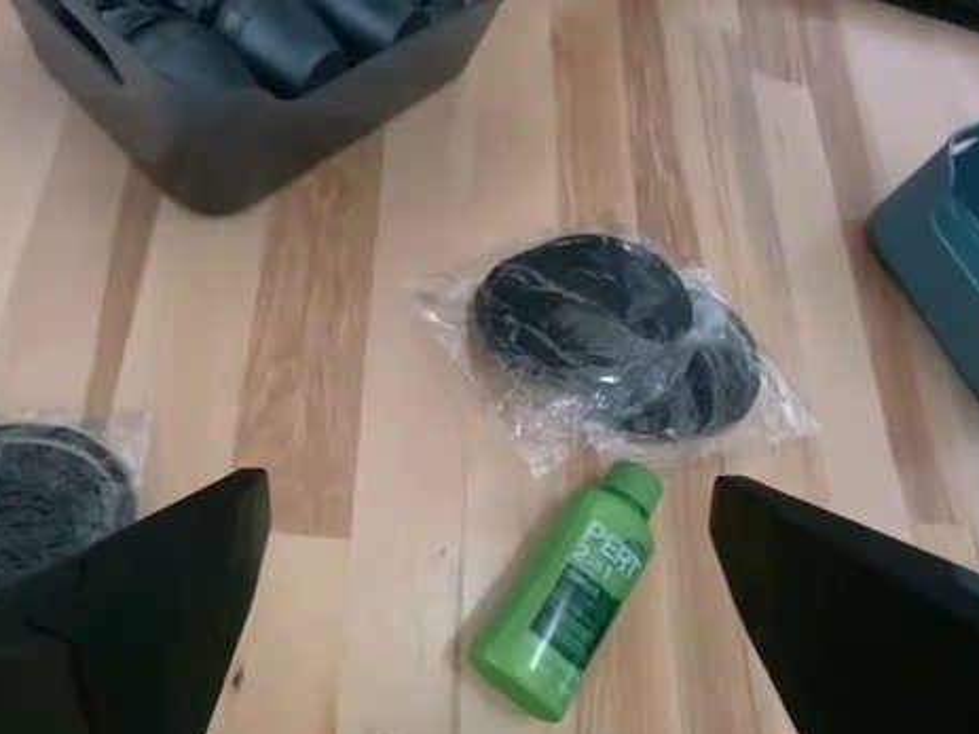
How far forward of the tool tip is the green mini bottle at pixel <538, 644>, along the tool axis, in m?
Around 0.090 meters to go.
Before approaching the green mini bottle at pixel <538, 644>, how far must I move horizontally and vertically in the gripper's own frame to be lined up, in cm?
Move the gripper 2.7 centimeters right and 10.7 centimeters down.
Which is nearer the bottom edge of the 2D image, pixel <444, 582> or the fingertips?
Pixel <444, 582> is closer to the bottom edge than the fingertips.
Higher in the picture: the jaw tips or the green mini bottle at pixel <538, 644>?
The jaw tips are higher in the picture.
